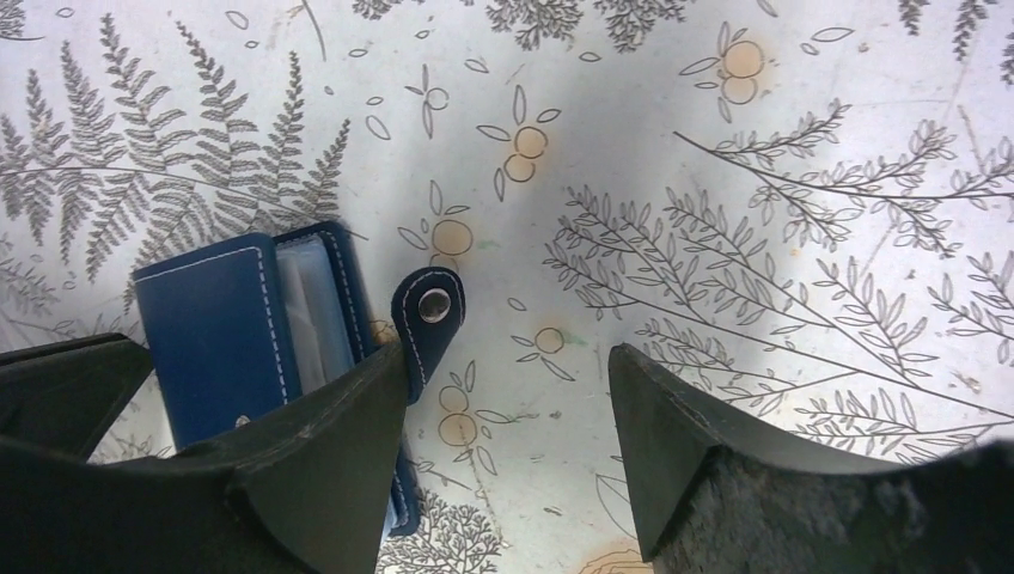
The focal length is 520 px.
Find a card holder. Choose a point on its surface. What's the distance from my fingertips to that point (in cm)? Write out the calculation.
Where the fingertips would meet: at (509, 356), depth ~ 14.9 cm
Card holder: at (251, 304), depth ~ 13.8 cm
Forward = object depth - fingertip depth = 13.8 - 14.9 = -1.1 cm
Right of the fingertips ~ -6.9 cm
Down from the fingertips ~ -1.5 cm
Distance = sqrt(forward**2 + right**2 + down**2) = sqrt((-1.1)**2 + (-6.9)**2 + (-1.5)**2) = 7.1 cm
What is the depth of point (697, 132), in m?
0.14
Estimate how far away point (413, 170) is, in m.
0.16
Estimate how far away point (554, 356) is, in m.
0.16
